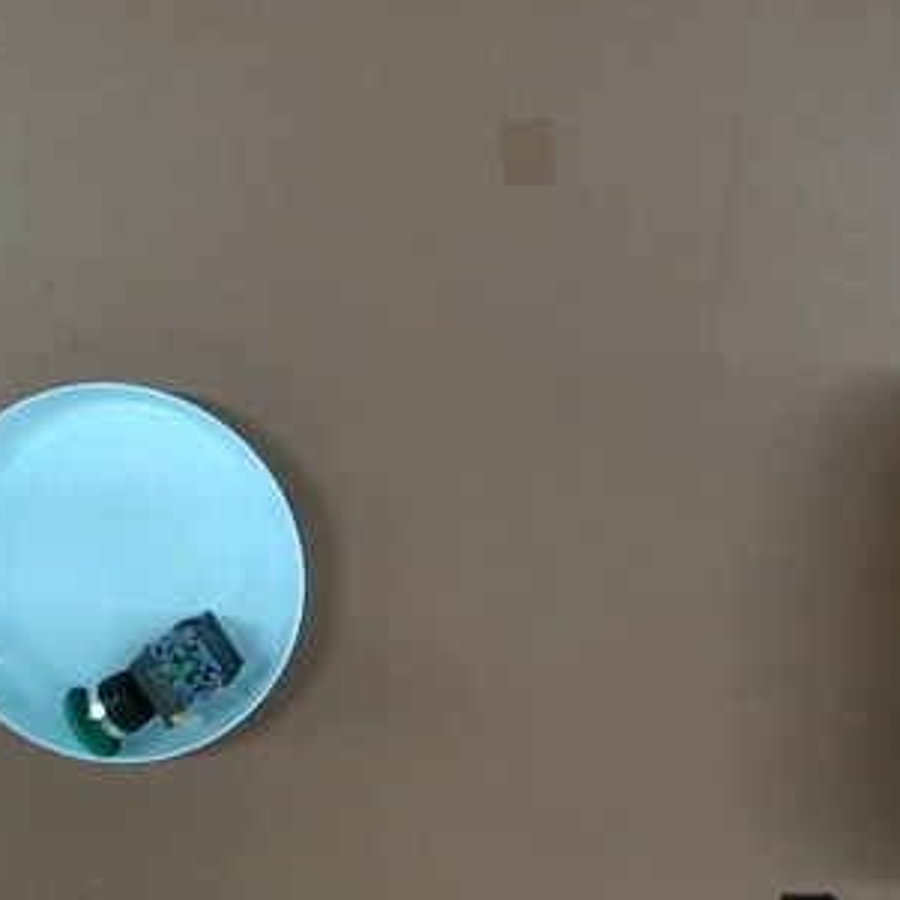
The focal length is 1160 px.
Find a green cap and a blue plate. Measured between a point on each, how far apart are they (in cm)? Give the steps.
Green cap: pixel (165, 677), depth ≈ 54.3 cm
Blue plate: pixel (91, 518), depth ≈ 56.2 cm
Gap in the image plane ≈ 8.5 cm
Depth gap = 56.2 − 54.3 = 1.9 cm
Straight-line distance = √(gap in the image plane² + depth gap²) = √(8.5² + 1.9²) = 8.7 cm
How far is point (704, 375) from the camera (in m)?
0.548
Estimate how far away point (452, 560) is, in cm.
56.3
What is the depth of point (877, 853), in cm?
57.7
